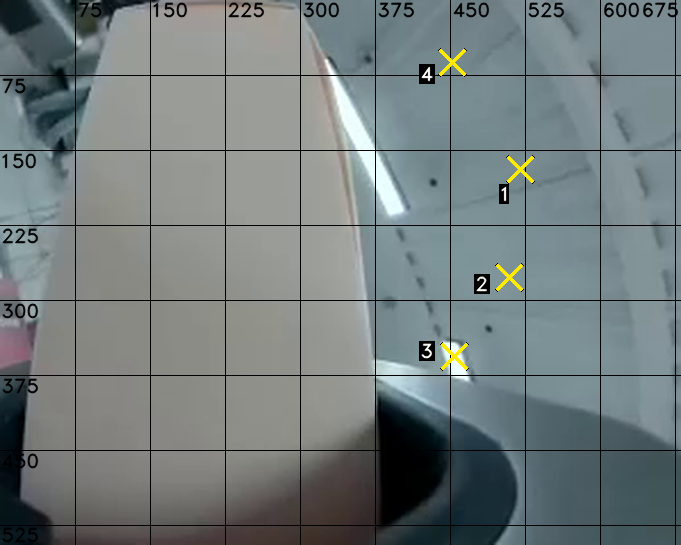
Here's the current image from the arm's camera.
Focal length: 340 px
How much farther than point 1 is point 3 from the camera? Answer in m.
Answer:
About 0.68m.
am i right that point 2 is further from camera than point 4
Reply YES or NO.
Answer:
YES.
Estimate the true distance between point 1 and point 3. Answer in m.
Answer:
About 1.32m.
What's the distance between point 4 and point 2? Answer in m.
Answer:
About 1.37m.
